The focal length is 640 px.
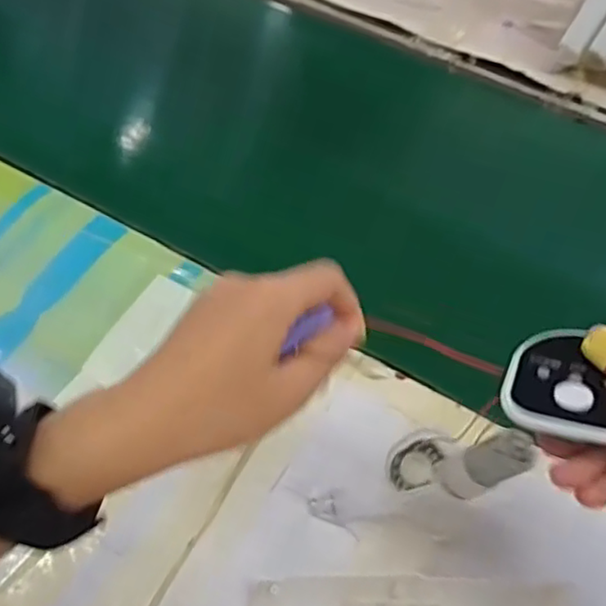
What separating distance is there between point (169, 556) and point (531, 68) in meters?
0.65

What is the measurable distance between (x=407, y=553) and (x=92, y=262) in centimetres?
33.0

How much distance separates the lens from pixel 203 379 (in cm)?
25.7

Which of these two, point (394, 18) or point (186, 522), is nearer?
point (186, 522)

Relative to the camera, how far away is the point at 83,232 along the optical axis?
0.53 metres

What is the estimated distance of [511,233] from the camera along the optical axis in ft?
2.49

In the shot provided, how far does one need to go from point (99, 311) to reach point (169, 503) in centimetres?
16.5

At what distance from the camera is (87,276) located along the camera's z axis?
0.51 meters

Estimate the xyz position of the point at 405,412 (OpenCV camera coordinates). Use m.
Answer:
(0.073, 0.083, 0.478)

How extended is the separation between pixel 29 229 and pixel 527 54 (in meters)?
0.61

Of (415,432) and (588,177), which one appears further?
(588,177)

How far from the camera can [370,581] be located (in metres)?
0.39

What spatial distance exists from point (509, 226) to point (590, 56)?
0.682ft

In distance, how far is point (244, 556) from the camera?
0.41 m

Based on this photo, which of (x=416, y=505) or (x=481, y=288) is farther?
(x=481, y=288)

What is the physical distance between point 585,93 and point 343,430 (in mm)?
508

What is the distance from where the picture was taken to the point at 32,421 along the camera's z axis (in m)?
0.26

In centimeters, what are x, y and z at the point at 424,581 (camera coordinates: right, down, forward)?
(7.4, 17.3, 39.3)

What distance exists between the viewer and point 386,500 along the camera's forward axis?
437mm

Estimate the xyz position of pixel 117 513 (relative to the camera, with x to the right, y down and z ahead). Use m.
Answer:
(-0.127, 0.144, 0.412)

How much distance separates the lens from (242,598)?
0.40 m
